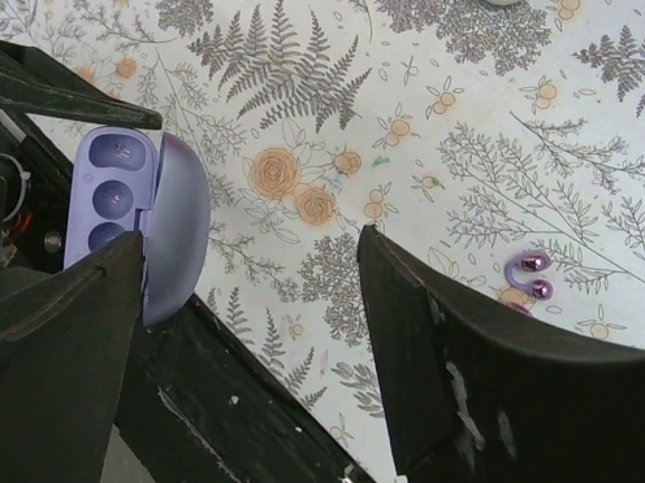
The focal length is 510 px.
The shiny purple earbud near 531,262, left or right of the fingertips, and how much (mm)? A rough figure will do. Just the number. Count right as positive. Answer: 168
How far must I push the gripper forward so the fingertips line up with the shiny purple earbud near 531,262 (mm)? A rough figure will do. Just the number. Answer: 77
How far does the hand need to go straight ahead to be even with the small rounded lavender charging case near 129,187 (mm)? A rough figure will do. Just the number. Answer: 25
